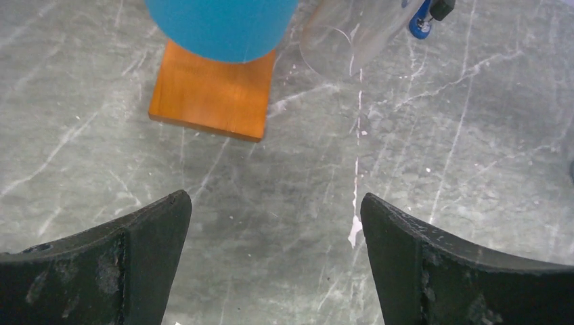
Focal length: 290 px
Euclidean the surface at column 172, row 172–the surface at column 137, row 96 (mm): 91
deeper object, the surface at column 15, row 118 vs the surface at column 434, row 265: surface at column 15, row 118
viewer distance to the surface at column 172, row 172 (mm): 304
lens-to-surface at column 120, row 65 distance (mm): 312
closer to camera (the surface at column 137, row 96 vs the surface at column 389, row 254): surface at column 389, row 254
measured distance the surface at column 173, row 267 to the surface at column 389, row 254 (mm): 91
